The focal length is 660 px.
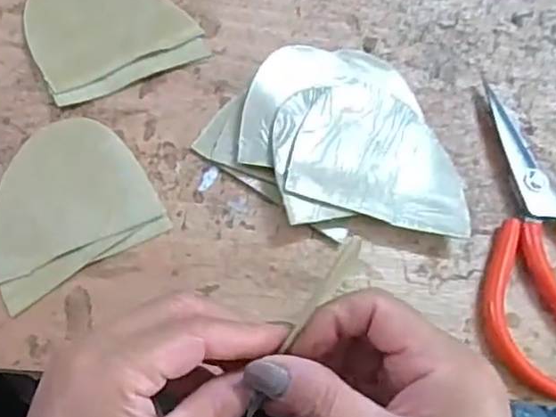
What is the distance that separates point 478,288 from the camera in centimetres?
40.1

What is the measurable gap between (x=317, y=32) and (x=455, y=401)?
0.915 feet

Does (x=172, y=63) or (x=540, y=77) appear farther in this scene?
(x=540, y=77)

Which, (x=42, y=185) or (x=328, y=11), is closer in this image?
(x=42, y=185)

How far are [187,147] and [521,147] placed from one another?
19.9cm

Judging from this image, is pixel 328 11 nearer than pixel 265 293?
No

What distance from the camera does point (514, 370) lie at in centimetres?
38.0

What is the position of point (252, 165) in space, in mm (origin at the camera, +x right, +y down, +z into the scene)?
(-18, -25, 398)

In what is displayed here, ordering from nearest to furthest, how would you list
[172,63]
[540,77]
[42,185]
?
[42,185], [172,63], [540,77]

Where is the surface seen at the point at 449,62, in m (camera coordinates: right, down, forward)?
(0.103, -0.091, 0.463)

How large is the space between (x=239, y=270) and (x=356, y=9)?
202 millimetres

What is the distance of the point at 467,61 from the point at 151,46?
0.203 metres

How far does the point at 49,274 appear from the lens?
13.80 inches

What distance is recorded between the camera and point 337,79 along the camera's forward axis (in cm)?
42.4

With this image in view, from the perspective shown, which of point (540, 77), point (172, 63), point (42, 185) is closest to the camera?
point (42, 185)

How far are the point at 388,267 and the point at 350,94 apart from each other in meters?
0.107

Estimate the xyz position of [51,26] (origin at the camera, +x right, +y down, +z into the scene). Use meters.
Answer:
(-0.148, -0.118, 0.416)

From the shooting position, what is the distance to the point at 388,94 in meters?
0.428

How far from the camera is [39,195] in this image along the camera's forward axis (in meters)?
0.362

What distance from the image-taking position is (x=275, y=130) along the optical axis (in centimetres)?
40.1

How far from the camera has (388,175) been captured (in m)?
0.403

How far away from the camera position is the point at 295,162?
392 mm

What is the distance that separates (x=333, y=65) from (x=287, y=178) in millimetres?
89
